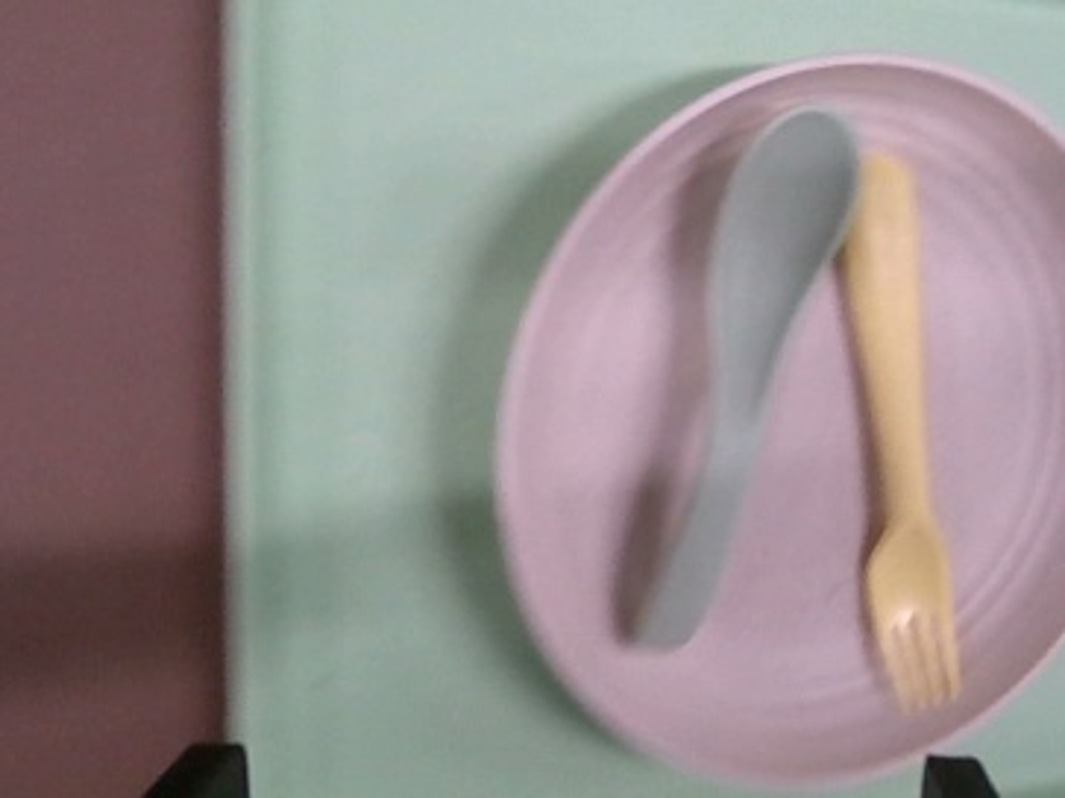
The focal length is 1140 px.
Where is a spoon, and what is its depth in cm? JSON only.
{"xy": [787, 200], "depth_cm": 29.8}
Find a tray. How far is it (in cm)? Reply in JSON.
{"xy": [456, 45], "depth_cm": 26.9}
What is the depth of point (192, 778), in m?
0.137
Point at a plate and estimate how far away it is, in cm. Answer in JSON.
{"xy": [1037, 318], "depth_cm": 33.9}
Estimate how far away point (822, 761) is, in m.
0.318
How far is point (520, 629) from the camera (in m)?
0.298
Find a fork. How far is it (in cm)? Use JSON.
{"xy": [905, 573], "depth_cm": 33.0}
